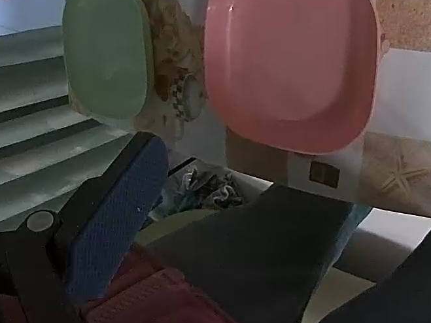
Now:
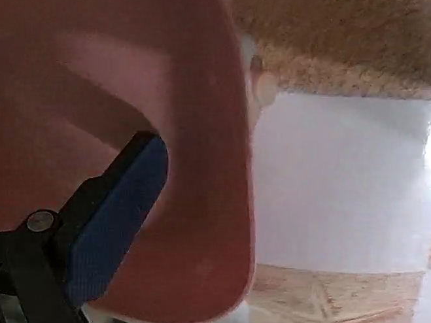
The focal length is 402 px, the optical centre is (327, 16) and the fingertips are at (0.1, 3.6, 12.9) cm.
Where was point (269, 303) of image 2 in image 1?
[371, 159]
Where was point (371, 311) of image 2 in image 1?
[420, 168]
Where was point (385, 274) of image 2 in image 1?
[428, 143]
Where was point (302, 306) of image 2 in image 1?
[387, 161]
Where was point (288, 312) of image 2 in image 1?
[380, 166]
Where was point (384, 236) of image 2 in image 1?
[427, 121]
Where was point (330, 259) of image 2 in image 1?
[404, 131]
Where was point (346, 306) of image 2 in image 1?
[409, 162]
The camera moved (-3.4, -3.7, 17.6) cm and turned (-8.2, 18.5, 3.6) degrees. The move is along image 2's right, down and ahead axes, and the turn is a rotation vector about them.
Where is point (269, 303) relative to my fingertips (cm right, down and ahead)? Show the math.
Match in image 1: (371, 159)
Lens distortion: too large to triangulate
Depth by eye ≈ 12.0 cm
Right of the camera ≈ -2.2 cm
Down from the camera ≈ 10.6 cm
From the fingertips = (right, down, depth) - fingertips = (-2.2, 10.6, 12.0) - (0.1, 3.6, 12.9) = (-2.3, 7.0, -0.9) cm
Between the fingers? no
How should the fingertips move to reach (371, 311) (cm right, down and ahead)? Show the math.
Match in image 1: (420, 168)
Lens distortion: too large to triangulate
Depth by eye ≈ 11.7 cm
Right of the camera ≈ 1.6 cm
Down from the camera ≈ 10.8 cm
From the fingertips = (right, down, depth) - fingertips = (1.6, 10.8, 11.7) - (0.1, 3.6, 12.9) = (1.5, 7.2, -1.2) cm
Between the fingers? no
